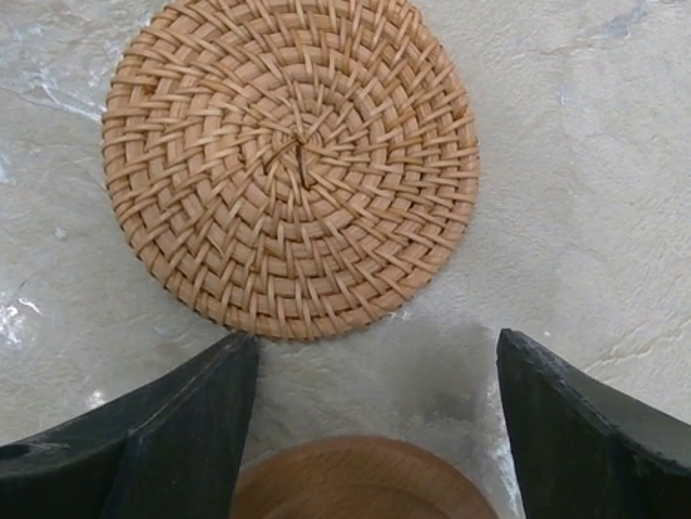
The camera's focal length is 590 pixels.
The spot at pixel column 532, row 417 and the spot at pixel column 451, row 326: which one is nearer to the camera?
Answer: spot at pixel column 532, row 417
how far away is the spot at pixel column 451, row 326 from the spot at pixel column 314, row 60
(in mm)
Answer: 80
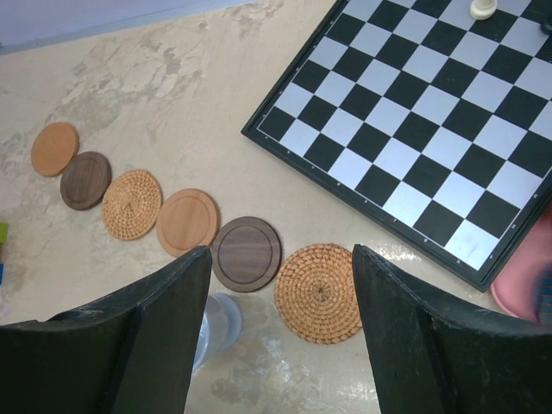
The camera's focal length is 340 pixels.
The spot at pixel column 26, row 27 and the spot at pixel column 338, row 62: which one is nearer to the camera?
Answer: spot at pixel column 338, row 62
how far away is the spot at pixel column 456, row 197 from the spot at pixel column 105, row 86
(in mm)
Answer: 527
